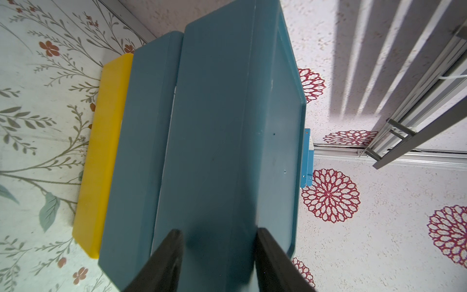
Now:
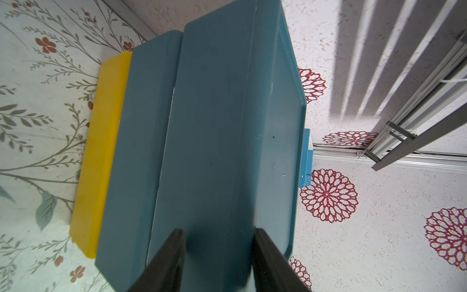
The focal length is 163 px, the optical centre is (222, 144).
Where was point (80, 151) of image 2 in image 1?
[83, 152]
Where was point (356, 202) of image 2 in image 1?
[358, 201]
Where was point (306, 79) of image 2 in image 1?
[306, 78]
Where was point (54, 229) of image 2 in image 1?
[57, 230]
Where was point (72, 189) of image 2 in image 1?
[75, 191]
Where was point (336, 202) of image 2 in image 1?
[338, 202]
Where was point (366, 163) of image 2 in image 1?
[367, 162]
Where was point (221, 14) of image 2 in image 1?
[221, 14]
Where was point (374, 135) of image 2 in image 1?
[375, 134]
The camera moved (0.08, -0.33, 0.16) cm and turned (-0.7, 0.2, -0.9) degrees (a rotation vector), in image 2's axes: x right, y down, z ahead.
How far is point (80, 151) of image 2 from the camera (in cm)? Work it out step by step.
Match in image 1: (83, 152)
Lens distortion: small
With the camera's turn undone = (83, 152) rotated by (0.7, -0.2, 0.9) degrees = (82, 148)
Parallax in y = 148 - 151 = -3 px, too small to triangulate
Depth ~ 19.6 cm
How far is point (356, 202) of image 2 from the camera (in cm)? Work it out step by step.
Match in image 1: (358, 201)
Lens distortion: small
With the camera's turn undone = (358, 201) rotated by (0.7, -0.2, 0.9) degrees = (356, 201)
Parallax in y = 201 - 202 = -1 px, too small to triangulate
Depth ~ 66.5 cm
